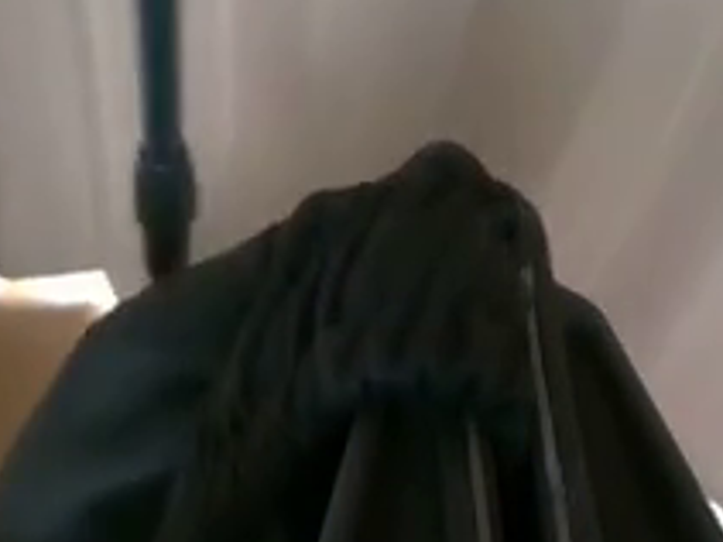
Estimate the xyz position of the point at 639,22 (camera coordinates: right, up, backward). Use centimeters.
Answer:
(21.7, 19.1, -87.9)

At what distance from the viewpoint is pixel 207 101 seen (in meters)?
1.149

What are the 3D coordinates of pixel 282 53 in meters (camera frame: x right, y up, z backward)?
(-0.072, 0.200, -1.065)

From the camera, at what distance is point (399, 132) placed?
1076mm

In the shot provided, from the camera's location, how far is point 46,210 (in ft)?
4.535

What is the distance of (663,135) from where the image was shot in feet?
3.139

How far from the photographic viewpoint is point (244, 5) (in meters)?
1.038

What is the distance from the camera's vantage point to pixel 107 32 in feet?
3.571

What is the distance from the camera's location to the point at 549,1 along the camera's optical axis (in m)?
0.900

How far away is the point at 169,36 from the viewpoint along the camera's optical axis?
0.514 metres

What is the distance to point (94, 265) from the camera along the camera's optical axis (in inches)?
57.23
